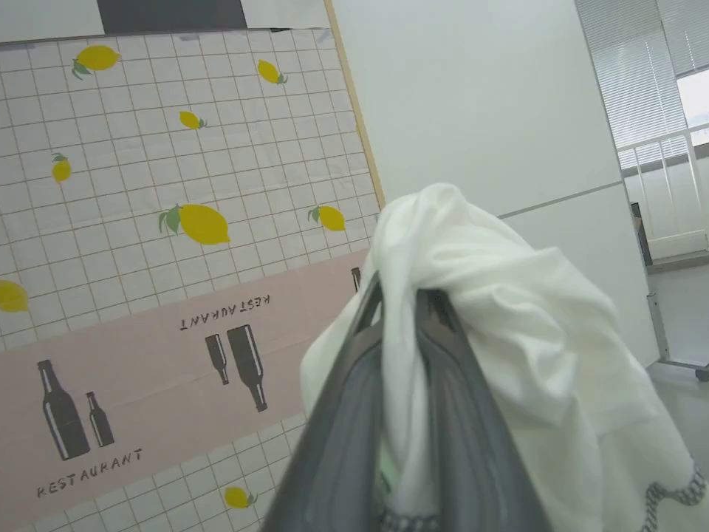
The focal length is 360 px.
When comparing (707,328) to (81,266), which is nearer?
(81,266)

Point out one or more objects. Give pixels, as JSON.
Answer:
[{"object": "garment", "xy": [512, 310]}]

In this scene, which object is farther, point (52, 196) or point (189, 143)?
point (189, 143)

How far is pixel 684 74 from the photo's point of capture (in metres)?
2.222

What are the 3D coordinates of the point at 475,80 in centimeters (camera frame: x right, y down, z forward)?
(29.7, -45.8, 84.5)

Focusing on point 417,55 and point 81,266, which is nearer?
point 81,266

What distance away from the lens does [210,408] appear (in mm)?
666

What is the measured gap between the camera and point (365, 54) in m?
0.775

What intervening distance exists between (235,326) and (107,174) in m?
0.340

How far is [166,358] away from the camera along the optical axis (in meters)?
0.646

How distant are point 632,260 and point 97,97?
4.383 feet

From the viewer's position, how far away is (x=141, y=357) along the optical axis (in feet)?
2.088

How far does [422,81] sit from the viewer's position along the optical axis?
81.9cm

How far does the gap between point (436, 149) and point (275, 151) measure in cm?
36.2

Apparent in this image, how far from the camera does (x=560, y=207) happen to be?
94.6cm

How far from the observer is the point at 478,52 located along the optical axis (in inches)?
33.71

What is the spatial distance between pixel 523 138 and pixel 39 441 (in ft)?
3.634

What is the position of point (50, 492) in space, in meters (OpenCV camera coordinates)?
(-0.453, 0.338, 0.567)
